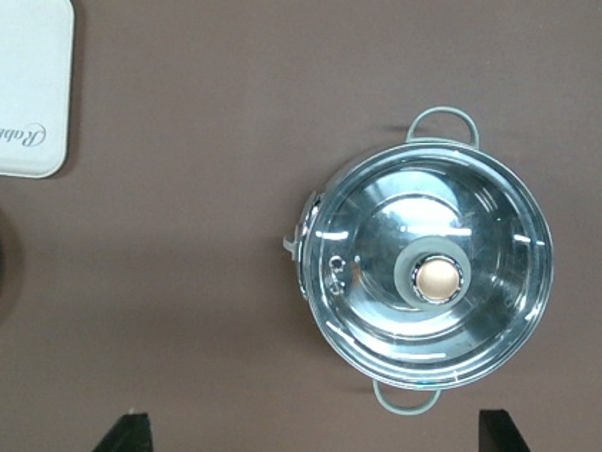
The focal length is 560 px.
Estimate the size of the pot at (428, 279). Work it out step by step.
Physical size ~ 24.7 cm
Edges: (354, 163), (499, 366)
Size in pixels = sqrt((499 - 354)**2 + (366 - 163)**2) = 249 px
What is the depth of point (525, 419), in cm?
68.4
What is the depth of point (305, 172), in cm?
65.3
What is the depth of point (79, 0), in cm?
63.0
